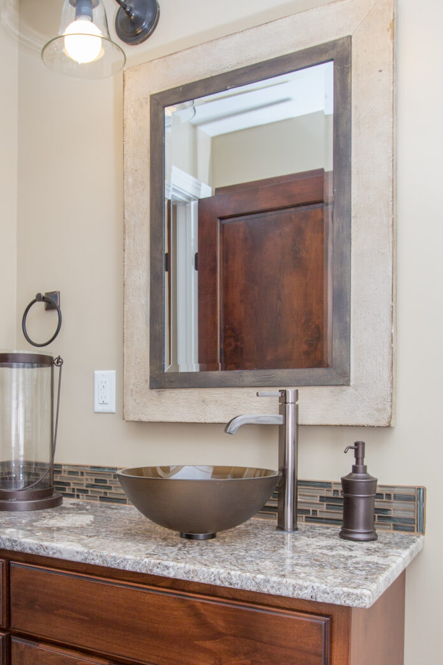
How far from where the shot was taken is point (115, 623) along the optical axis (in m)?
1.13

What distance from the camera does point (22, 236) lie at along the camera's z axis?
210 cm

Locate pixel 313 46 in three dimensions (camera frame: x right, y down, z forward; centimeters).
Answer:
(21, -68, 164)

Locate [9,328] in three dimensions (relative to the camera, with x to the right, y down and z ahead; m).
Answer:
(-0.72, -0.01, 2.04)

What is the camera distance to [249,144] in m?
1.69

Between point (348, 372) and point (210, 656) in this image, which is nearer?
point (210, 656)

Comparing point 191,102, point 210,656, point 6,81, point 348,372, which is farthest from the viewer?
point 6,81

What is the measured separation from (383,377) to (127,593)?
759 millimetres

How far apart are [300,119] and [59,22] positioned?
861mm

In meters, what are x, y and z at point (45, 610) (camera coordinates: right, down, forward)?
(-0.38, 0.60, 1.22)

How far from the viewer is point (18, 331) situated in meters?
2.05

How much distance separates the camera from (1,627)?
4.17 feet

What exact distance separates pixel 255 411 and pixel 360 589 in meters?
0.69

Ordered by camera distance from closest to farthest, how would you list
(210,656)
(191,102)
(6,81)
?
(210,656) → (191,102) → (6,81)

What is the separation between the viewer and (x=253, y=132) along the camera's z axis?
1689 millimetres

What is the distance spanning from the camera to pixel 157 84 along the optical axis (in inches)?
72.9

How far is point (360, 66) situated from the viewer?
1579 millimetres

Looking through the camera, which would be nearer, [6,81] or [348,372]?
[348,372]

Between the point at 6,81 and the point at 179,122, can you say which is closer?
the point at 179,122

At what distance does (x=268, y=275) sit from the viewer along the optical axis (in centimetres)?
161

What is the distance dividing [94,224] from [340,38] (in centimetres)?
83

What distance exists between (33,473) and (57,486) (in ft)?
0.40

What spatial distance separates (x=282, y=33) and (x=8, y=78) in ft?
3.24
